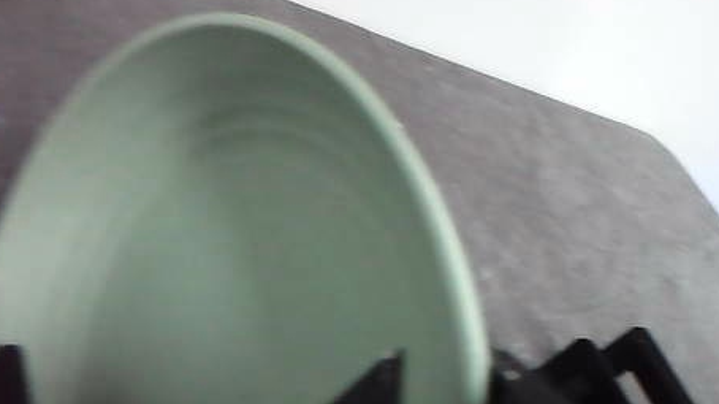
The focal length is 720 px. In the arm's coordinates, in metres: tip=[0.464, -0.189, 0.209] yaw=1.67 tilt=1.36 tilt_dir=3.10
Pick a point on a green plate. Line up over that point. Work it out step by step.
Green plate: pixel (225, 233)
Where the gripper would land: (447, 376)
Gap right in the picture: about -0.041 m
Gap up in the picture: about 0.075 m
Picture right, in the arm's axes = (cos(yaw), sin(yaw)) = (cos(1.67), sin(1.67)) = (-0.099, 0.995)
Picture up, in the arm's axes = (-sin(yaw), cos(yaw)) = (-0.995, -0.099)
Move = gap right * picture right + gap up * picture up = -0.041 * (-0.099, 0.995) + 0.075 * (-0.995, -0.099) = (-0.071, -0.048) m
Goal = tip + move = (0.464, -0.189) + (-0.071, -0.048) = (0.393, -0.237) m
Length of the move = sqrt((-0.071)^2 + (-0.048)^2) = 0.086 m
Lined up to begin with (within 0.02 m)? 0.086 >= 0.02, so no
